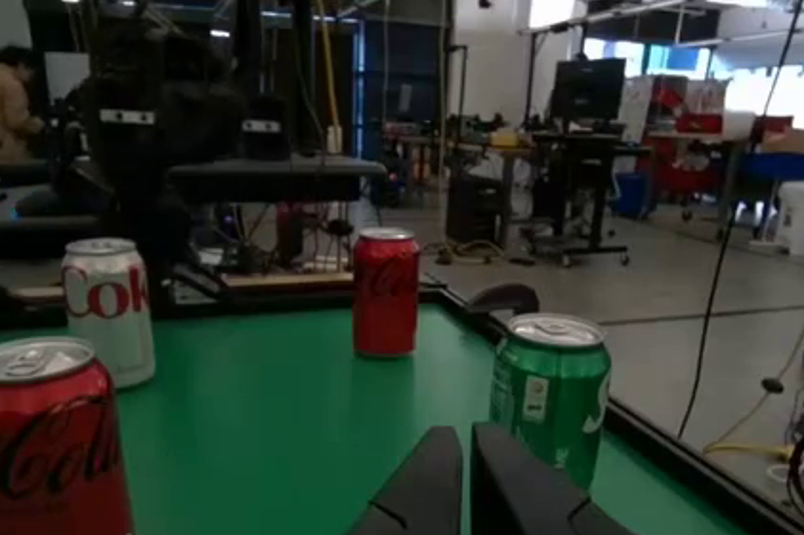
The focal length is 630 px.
Q: Would the red can at (x=388, y=253) have to move leftward in the image to sit directly above or below the green can at (x=554, y=360)?
A: no
Q: Which fits the blank to make this false, farther from or closer to: 'the green can at (x=554, y=360) is ___ the camera than the red can at (x=388, y=253)'?
A: farther from
Q: If you subtract the horizontal image position of the green can at (x=554, y=360) from that of the red can at (x=388, y=253), measured from the left edge, is the result positive?
A: no
